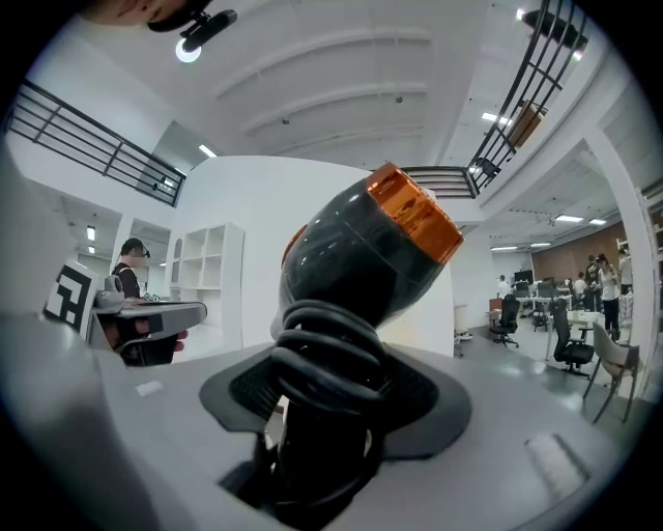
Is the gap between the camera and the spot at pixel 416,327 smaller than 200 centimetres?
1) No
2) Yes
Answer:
2
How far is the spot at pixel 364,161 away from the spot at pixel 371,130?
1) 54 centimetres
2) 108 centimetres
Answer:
2
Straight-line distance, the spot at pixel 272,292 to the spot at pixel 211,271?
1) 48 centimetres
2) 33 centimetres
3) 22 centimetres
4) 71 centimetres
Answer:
4
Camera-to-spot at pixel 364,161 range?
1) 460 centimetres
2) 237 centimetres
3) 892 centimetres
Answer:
1
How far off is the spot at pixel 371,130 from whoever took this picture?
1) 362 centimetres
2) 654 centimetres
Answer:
1
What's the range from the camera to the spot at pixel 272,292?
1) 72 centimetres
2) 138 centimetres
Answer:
2
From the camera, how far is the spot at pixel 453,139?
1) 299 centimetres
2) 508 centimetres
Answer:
1
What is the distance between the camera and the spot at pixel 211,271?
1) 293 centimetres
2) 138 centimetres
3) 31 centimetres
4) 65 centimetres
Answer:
2
